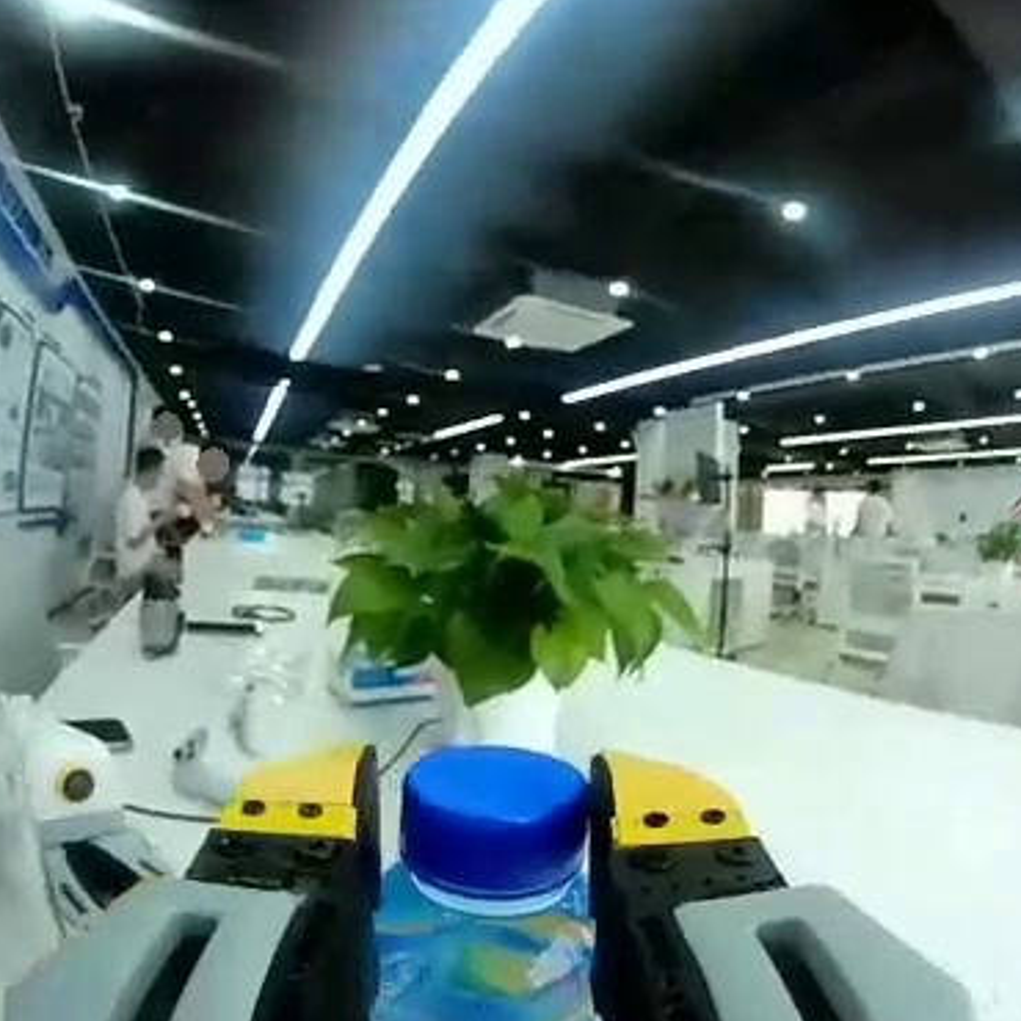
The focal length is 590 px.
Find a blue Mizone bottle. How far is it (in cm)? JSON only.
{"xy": [473, 906], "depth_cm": 9.4}
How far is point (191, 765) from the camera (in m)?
0.436
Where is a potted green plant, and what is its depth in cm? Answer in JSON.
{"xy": [514, 589], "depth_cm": 52.1}
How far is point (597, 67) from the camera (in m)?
1.991
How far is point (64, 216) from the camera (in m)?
2.901
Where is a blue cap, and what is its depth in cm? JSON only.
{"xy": [492, 812], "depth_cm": 9.0}
